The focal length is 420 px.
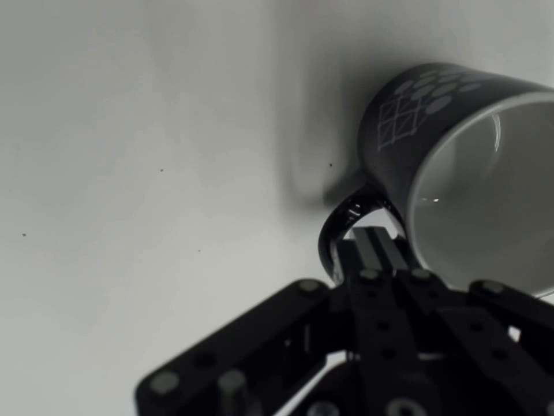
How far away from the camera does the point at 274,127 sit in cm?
23.9

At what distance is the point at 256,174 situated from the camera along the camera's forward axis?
250mm

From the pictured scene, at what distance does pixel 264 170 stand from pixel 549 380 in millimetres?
189

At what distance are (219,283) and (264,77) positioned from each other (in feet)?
0.443

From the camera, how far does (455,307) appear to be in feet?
0.346

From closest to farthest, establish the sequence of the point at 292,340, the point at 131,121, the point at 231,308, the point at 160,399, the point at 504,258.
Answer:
1. the point at 160,399
2. the point at 292,340
3. the point at 504,258
4. the point at 131,121
5. the point at 231,308

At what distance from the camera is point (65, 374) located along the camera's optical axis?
0.314 meters

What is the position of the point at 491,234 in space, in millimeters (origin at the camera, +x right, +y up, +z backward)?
(119, -15, -230)

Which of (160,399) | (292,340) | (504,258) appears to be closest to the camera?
(160,399)

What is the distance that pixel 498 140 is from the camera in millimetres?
237

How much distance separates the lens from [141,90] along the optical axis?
233mm

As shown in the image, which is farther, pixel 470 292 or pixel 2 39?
pixel 2 39

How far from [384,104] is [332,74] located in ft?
0.114

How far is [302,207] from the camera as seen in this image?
258mm

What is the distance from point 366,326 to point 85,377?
0.288 m

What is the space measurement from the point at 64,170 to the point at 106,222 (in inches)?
1.51

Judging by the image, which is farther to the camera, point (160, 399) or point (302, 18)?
point (302, 18)

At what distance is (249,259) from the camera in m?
0.273

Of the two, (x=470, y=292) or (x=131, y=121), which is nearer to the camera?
(x=470, y=292)

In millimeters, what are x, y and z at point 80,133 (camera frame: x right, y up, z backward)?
(-111, 42, -243)

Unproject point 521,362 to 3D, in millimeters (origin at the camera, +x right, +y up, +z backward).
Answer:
(50, -32, -85)

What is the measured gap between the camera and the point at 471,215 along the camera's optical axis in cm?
24.5

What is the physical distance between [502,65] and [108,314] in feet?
0.942
